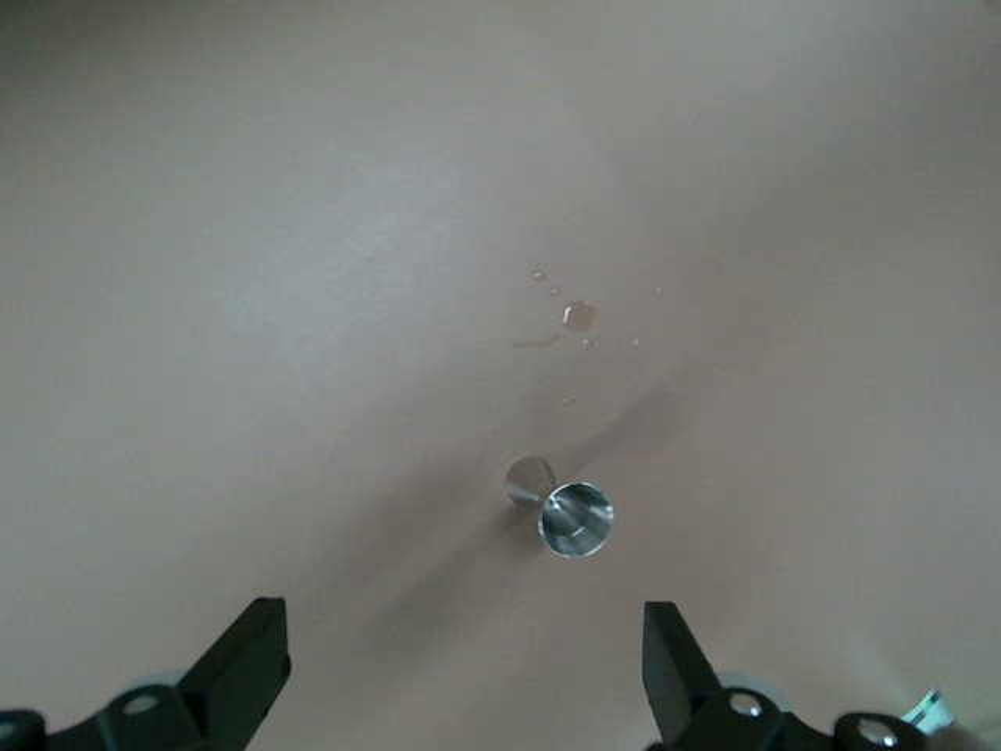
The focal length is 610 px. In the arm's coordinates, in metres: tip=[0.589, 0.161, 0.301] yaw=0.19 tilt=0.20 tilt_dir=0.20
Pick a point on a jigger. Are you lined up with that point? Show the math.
Jigger: pixel (571, 512)
Spot straight below the gripper: (413, 432)
Offset right in the image ≈ 0.099 m
Offset up in the image ≈ -0.047 m
Image right, in the arm's axes = (cos(yaw), sin(yaw)) = (cos(0.19), sin(0.19)) = (0.982, 0.189)
Image up, in the arm's axes = (-sin(yaw), cos(yaw)) = (-0.189, 0.982)
Move = offset right · image right + offset up · image up = 0.099 · (0.982, 0.189) + (-0.047) · (-0.189, 0.982) = (0.106, -0.027) m
Target = tip + move = (0.589, 0.161) + (0.106, -0.027) = (0.695, 0.134) m
Distance to move = √(0.106² + (-0.027)²) = 0.109 m
Lined up (within 0.02 m)? 0.109 ≥ 0.02, so no
